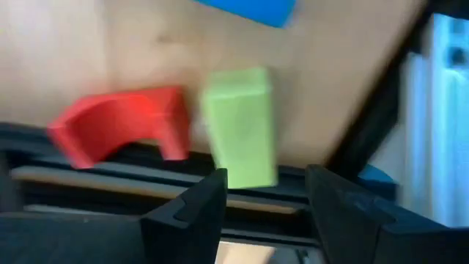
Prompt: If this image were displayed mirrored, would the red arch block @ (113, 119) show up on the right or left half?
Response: Right.

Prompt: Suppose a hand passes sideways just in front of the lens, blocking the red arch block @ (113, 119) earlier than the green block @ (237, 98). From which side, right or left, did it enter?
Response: Left.

